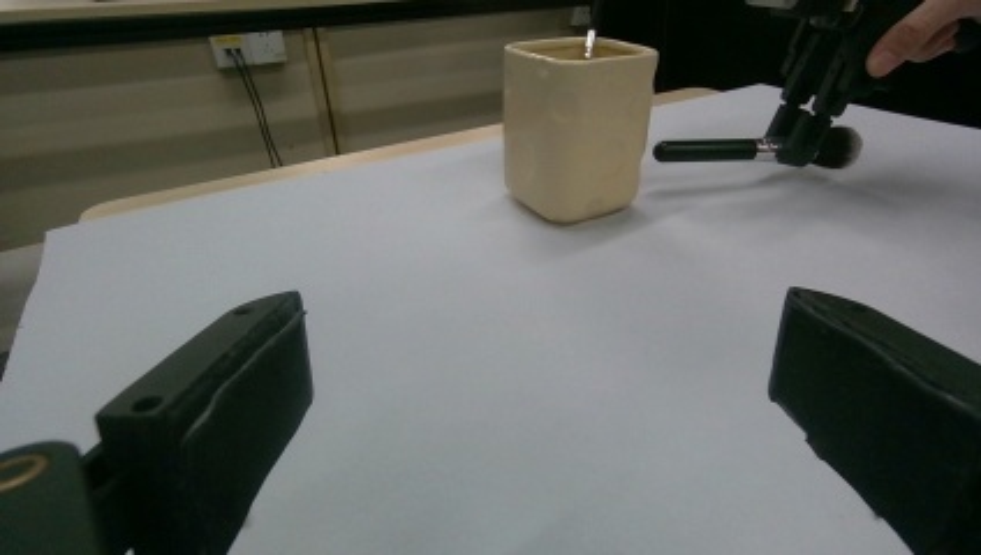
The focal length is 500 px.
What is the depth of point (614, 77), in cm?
30.0
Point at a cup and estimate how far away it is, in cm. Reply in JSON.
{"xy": [577, 98], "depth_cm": 29.7}
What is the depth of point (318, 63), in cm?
137.3
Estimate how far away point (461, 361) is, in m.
0.240
